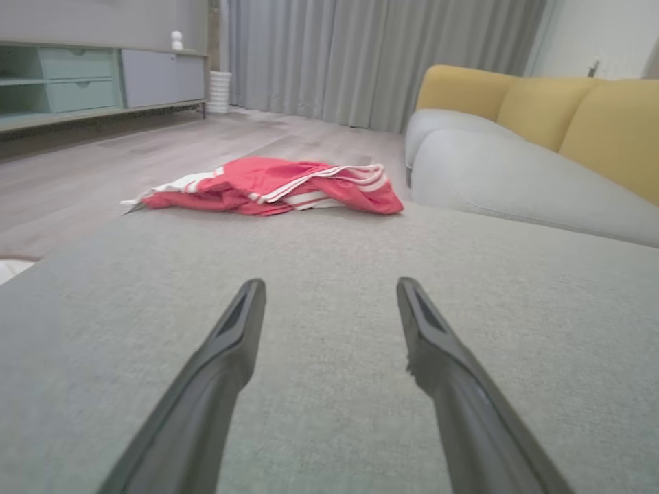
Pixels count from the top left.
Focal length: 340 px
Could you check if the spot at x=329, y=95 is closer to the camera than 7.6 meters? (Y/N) Y
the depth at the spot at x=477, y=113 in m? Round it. about 2.7 meters
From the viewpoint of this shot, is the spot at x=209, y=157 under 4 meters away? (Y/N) Y
